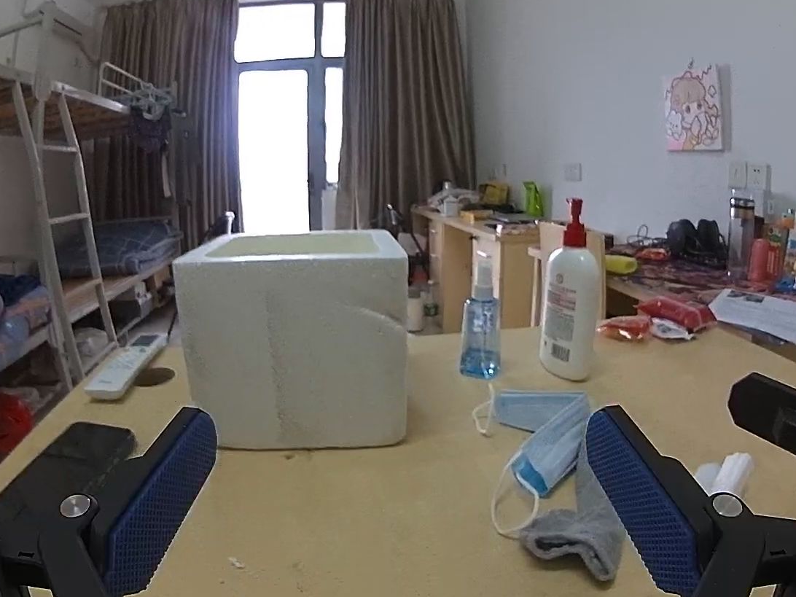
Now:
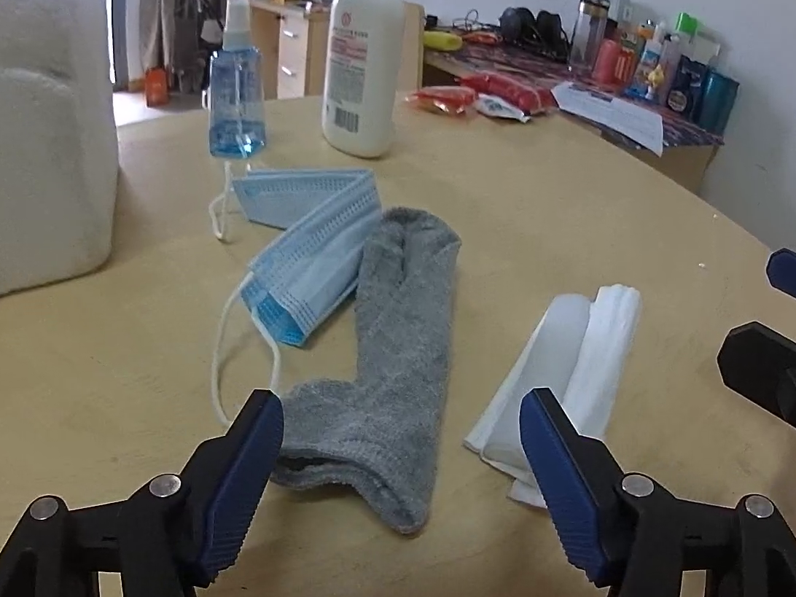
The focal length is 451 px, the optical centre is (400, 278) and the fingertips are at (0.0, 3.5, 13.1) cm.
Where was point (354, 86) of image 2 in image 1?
[566, 328]
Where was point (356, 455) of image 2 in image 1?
[583, 538]
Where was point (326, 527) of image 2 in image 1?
[557, 583]
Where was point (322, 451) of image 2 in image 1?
[565, 536]
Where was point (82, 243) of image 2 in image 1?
[391, 426]
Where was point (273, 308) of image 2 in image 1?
[530, 472]
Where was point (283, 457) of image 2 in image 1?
[541, 542]
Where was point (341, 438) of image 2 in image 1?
[575, 531]
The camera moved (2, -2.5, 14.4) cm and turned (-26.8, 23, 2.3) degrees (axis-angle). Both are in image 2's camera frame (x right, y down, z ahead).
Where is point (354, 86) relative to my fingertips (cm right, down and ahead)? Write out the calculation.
Same point in image 1: (566, 328)
Lens distortion: too large to triangulate
Depth ≈ 32.2 cm
Right of the camera ≈ -3.5 cm
Down from the camera ≈ -14.8 cm
From the fingertips = (right, down, depth) - fingertips = (-3.5, -14.8, 32.2) - (0.0, 3.5, 13.1) = (-3.5, -18.3, 19.1) cm
Would closing now pinch that exact spot? no
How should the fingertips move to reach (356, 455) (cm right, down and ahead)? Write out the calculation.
Same point in image 1: (583, 538)
Lens distortion: too large to triangulate
Depth ≈ 12.9 cm
Right of the camera ≈ -1.3 cm
Down from the camera ≈ 5.4 cm
From the fingertips = (right, down, depth) - fingertips = (-1.3, 5.4, 12.9) - (0.0, 3.5, 13.1) = (-1.3, 1.9, -0.2) cm
Would closing now pinch that exact spot? maybe
